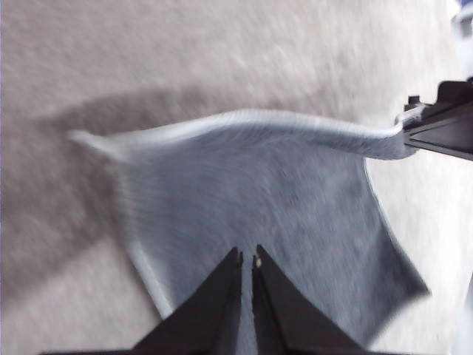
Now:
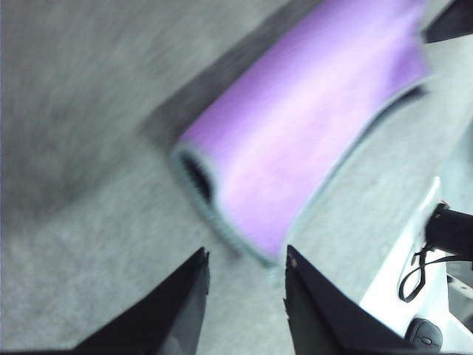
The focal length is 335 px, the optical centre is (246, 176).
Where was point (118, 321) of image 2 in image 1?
on the gripper
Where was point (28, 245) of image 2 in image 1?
out of view
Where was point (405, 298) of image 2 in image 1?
out of view
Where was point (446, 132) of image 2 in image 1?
[451, 316]
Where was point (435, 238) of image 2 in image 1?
out of view
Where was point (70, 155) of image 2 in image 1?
out of view
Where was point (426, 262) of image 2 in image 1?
out of view
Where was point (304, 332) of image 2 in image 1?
on the gripper
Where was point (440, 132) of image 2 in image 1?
[445, 318]
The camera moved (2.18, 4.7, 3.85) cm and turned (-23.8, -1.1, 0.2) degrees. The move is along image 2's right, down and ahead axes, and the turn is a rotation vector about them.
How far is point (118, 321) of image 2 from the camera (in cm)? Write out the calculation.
Same point in image 1: it moves with the camera, so can't triangulate
Depth ≈ 7.7 cm
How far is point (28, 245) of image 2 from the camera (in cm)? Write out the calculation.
Same point in image 1: out of view, so can't triangulate
Depth ≈ 13.1 cm
